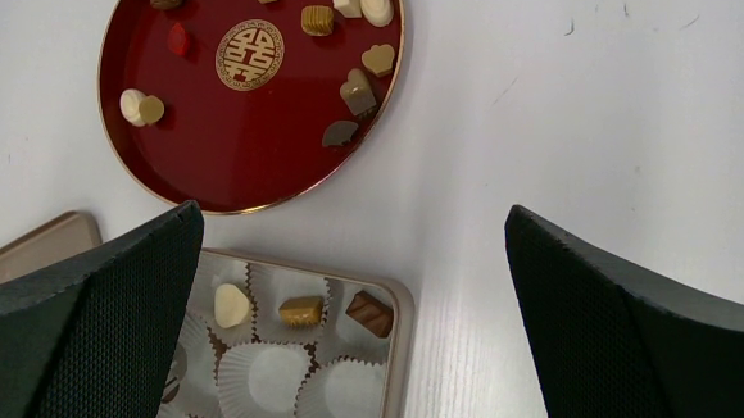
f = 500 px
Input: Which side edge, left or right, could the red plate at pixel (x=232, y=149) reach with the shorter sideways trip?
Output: Left.
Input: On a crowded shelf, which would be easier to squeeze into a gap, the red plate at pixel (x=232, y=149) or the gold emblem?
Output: The gold emblem.
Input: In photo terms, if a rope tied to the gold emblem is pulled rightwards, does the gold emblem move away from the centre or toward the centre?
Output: Toward the centre.
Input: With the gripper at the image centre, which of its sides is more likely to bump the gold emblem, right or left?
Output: Left.
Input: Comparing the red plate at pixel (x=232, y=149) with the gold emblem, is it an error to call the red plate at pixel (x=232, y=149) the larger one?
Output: No.
